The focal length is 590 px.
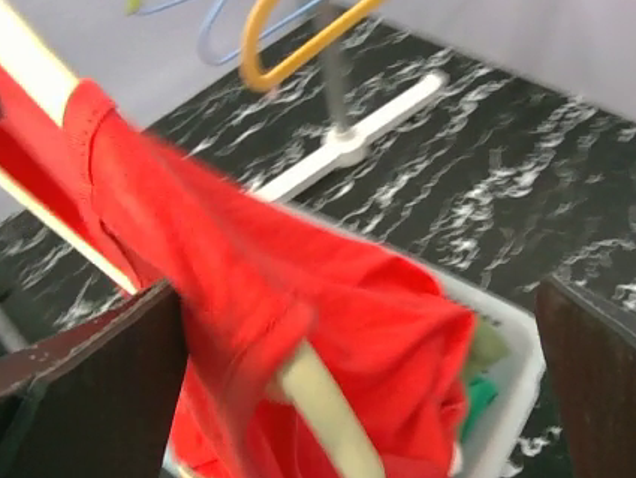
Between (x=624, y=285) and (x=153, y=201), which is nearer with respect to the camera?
(x=153, y=201)

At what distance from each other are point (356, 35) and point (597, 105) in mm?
422

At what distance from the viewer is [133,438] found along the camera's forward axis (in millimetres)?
112

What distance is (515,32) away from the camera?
823mm

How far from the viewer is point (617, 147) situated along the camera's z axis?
741 mm

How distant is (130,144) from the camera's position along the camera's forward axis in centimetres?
14.5

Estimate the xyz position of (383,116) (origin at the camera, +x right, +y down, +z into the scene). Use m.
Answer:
(0.096, -0.177, 0.834)

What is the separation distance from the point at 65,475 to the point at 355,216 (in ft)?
2.196

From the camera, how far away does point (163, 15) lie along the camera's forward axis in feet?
3.052

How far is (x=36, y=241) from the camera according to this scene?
2.695ft

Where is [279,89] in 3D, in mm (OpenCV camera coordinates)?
(-61, -241, 941)

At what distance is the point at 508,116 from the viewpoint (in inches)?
32.03

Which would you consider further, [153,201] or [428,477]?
[428,477]

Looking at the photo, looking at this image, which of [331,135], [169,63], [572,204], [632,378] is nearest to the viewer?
[632,378]

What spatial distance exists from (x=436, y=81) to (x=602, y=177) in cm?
28.8

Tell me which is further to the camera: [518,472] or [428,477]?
[518,472]

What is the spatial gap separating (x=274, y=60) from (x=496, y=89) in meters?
0.379

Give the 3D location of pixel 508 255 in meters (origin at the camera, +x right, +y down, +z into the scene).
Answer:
(0.223, 0.019, 0.672)

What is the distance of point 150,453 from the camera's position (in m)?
0.120

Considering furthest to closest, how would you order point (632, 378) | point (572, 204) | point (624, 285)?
point (572, 204) > point (624, 285) > point (632, 378)

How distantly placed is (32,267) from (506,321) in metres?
0.608

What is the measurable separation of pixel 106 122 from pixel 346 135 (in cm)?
65.7

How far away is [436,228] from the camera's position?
715 millimetres
